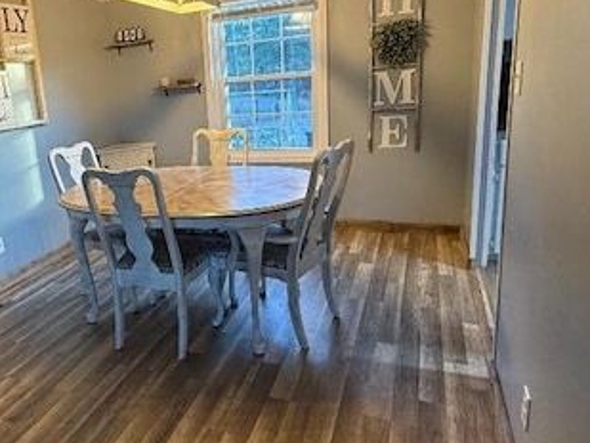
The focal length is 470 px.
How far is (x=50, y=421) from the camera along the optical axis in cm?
178

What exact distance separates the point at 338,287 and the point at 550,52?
190 centimetres

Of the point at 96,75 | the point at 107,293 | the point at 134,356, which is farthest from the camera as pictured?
the point at 96,75

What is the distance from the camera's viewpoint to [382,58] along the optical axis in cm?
378

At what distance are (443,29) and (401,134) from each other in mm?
786

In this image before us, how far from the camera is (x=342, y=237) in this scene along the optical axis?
400cm

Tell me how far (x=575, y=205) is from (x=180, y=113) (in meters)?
3.63

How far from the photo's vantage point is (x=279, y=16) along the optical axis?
3.95m

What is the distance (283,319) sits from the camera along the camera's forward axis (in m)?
2.67

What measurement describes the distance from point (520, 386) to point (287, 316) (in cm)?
120

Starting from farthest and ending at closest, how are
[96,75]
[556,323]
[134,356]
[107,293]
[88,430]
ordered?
[96,75]
[107,293]
[134,356]
[88,430]
[556,323]

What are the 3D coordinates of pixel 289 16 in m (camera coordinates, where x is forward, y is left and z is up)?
(3.94, 0.10, 1.70)

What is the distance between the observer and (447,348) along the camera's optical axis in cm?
246

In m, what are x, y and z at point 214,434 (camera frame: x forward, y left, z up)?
(1.81, 0.33, -0.81)

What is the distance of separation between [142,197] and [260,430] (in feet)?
3.95

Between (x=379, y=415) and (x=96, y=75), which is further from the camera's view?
(x=96, y=75)

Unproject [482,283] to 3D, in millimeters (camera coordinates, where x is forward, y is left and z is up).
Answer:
(3150, -1019, -353)

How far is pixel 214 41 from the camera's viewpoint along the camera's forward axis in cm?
406

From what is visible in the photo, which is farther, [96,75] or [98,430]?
[96,75]

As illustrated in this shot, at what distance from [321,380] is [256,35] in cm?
300

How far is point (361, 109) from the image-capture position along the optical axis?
3981 millimetres

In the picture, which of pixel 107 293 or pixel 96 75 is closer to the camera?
pixel 107 293

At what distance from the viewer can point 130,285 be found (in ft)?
7.48
